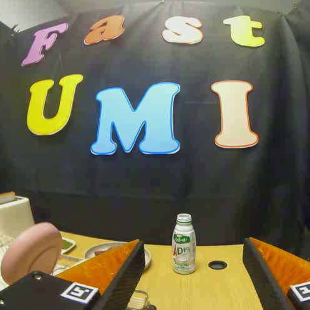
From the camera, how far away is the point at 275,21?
2.098 ft

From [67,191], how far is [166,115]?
487mm

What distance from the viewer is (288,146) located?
1.937ft

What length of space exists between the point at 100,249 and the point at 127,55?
80.0cm

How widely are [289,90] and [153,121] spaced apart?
51.5cm

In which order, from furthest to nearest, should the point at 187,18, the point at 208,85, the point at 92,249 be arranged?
the point at 187,18 > the point at 208,85 > the point at 92,249

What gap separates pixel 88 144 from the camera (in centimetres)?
72.0

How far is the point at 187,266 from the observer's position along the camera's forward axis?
1.347 ft

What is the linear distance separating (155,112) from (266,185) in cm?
47.3

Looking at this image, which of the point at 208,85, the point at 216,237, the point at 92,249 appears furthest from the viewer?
the point at 208,85

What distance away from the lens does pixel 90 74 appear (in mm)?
750

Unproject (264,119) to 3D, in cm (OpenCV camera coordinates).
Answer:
(36.6, -14.7, 61.5)

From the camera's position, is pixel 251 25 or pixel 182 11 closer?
pixel 251 25

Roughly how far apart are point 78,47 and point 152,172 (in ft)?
2.43

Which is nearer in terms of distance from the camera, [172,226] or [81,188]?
[172,226]

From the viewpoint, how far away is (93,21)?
79.2cm

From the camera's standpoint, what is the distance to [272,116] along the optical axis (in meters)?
0.61

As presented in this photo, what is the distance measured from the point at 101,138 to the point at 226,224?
54.8cm

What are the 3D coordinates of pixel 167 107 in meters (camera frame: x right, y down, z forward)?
(0.038, -0.185, 0.680)

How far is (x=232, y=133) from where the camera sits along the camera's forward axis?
0.63m

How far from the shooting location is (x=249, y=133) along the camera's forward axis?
623 mm

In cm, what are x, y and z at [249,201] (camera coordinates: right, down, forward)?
(30.8, 17.6, 60.6)

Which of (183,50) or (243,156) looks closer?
(243,156)
